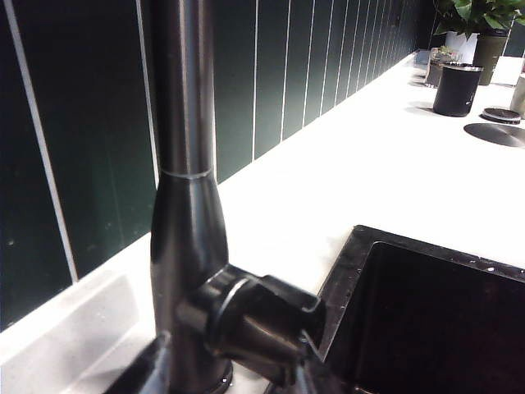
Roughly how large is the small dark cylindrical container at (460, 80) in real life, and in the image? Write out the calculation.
Real span ≈ 11.1 cm
Edges: (450, 115), (463, 65)
Span in pixels = √((463 − 450)² + (115 − 65)²) = 52 px
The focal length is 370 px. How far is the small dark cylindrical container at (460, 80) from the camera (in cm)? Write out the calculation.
Distance from the camera = focal length × real span / span in pixels = 370 × 11.1 / 52 = 79.0 cm
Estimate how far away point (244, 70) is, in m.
0.352
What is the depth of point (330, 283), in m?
0.321
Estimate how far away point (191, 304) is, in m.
0.186
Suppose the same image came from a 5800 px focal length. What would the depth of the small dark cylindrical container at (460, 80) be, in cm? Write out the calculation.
Distance from the camera = focal length × real span / span in pixels = 5800 × 11.1 / 52 = 1238.1 cm
